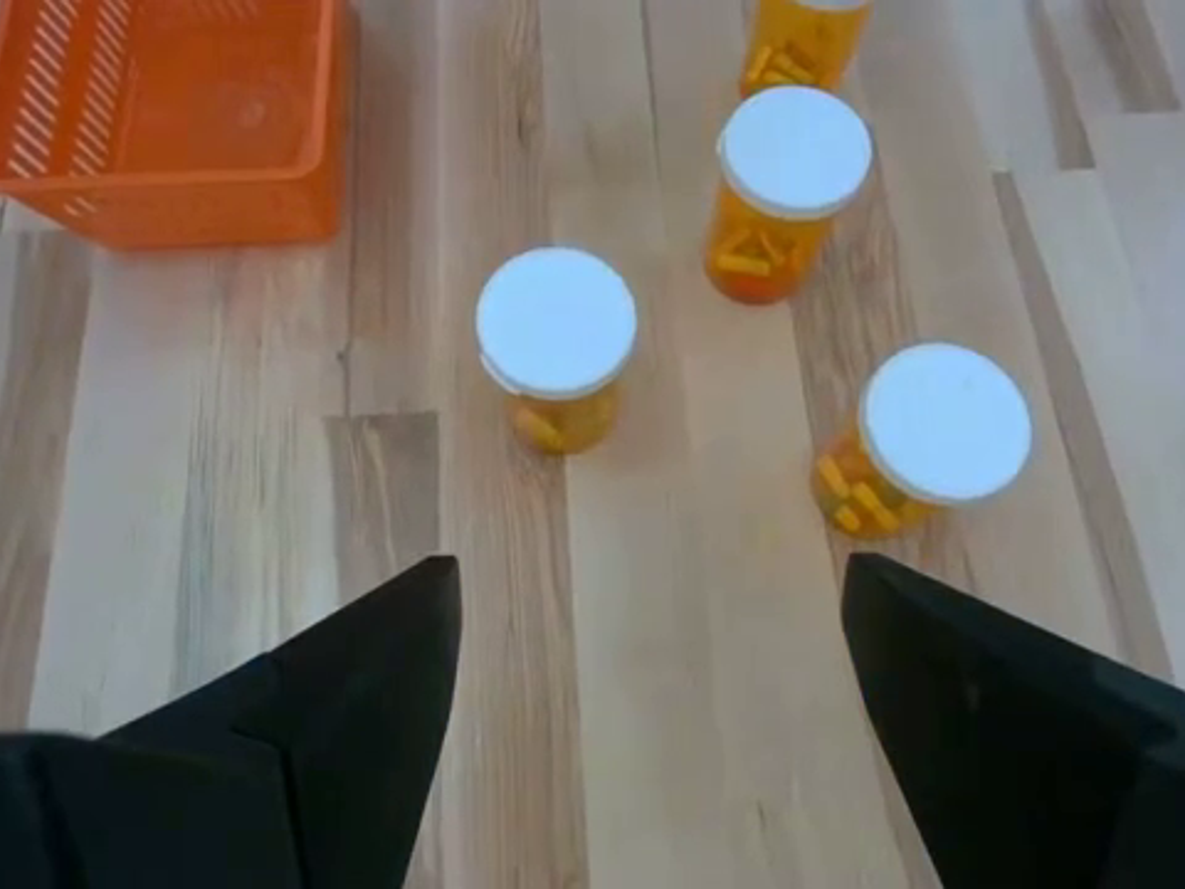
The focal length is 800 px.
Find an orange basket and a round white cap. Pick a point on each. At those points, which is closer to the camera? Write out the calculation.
Orange basket: pixel (164, 109), depth ≈ 32.0 cm
Round white cap: pixel (793, 139), depth ≈ 24.3 cm
Comparison: 24.3 < 32.0
Answer: round white cap
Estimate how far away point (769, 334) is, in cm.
29.5
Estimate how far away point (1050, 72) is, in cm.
33.4
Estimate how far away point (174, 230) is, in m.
0.286
